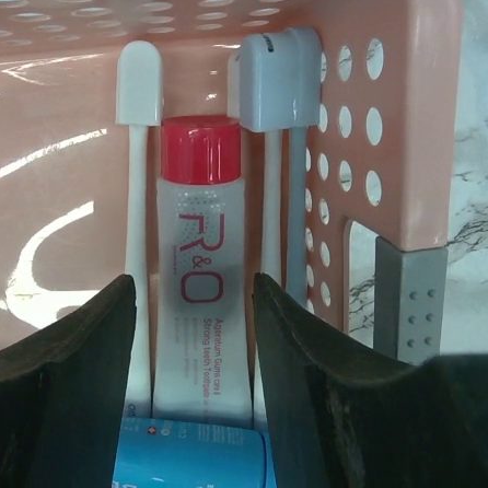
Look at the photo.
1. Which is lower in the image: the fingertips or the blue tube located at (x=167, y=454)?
The blue tube located at (x=167, y=454)
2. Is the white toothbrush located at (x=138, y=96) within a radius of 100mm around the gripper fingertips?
Yes
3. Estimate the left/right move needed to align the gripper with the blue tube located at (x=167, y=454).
1.1cm left
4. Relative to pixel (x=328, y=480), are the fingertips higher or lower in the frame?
Higher
